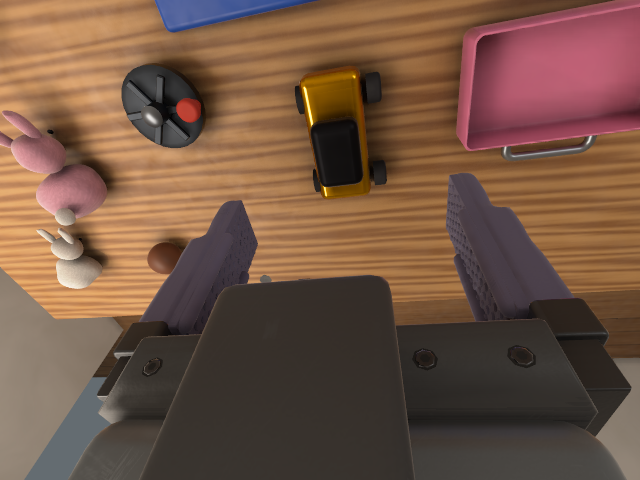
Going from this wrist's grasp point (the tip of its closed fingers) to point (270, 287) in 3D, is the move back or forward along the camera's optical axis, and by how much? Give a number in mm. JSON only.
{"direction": "back", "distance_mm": 100}

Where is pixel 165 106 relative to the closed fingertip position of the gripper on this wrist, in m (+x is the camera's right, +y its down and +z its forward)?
(-0.215, -0.163, 0.272)

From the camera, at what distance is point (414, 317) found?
1.85m

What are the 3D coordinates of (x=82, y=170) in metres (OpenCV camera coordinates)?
(-0.379, -0.111, 0.519)

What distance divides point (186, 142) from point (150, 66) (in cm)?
10.0

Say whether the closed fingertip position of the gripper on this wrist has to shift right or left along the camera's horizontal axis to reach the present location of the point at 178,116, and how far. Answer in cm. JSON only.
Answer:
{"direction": "left", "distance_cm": 20.4}

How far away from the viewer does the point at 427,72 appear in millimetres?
414

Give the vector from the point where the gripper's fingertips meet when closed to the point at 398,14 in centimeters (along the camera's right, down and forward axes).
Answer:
(8.0, -25.0, 22.2)

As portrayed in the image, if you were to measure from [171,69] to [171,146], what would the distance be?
10.4 centimetres

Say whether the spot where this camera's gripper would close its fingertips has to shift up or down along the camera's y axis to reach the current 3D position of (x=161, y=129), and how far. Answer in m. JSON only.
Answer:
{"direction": "up", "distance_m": 0.139}

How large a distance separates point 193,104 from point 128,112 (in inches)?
4.59

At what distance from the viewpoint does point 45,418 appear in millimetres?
1646

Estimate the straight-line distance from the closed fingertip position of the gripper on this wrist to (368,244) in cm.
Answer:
44.7

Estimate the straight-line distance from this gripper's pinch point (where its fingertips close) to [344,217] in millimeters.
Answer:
409

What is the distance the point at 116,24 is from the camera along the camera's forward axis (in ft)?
1.35

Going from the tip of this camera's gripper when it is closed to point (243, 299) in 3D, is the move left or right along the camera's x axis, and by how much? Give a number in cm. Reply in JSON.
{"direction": "left", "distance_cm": 2.5}

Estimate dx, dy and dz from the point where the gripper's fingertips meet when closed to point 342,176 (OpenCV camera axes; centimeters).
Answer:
(1.9, -7.2, 27.9)

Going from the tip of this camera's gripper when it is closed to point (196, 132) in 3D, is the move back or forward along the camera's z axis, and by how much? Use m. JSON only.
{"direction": "forward", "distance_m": 0.300}

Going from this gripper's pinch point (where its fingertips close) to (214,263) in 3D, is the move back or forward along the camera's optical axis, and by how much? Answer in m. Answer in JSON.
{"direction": "back", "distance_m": 0.036}

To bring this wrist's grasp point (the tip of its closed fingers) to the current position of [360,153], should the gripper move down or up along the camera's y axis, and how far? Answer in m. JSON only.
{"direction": "up", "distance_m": 0.099}
